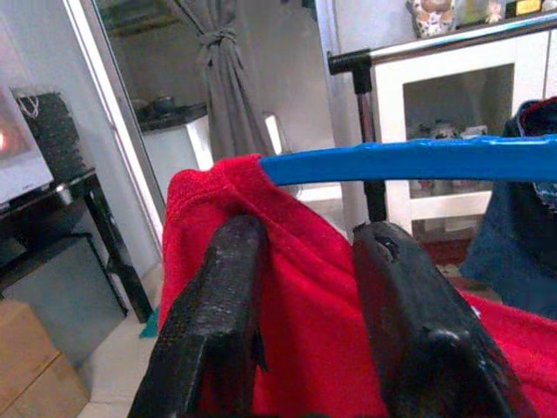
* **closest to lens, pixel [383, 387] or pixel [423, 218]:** pixel [383, 387]
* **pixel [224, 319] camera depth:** 2.3 inches
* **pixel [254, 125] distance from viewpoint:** 46.0 inches
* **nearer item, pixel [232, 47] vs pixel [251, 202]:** pixel [251, 202]
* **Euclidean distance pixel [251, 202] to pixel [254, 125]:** 43.6 inches
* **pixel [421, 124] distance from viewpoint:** 36.6 inches
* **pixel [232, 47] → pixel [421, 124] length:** 24.7 inches
